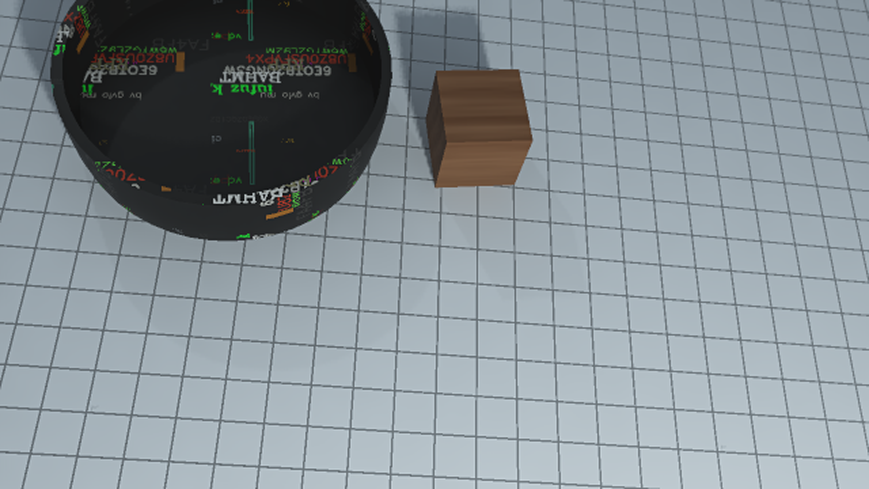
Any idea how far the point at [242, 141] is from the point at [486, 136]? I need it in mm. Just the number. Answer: 91
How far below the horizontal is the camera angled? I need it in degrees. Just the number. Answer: 62
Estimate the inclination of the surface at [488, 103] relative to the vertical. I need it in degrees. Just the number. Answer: 90
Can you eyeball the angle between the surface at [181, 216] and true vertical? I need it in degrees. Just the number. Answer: 2
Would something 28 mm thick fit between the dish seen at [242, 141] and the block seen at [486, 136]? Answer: no
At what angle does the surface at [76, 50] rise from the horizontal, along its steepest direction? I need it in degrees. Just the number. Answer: 88
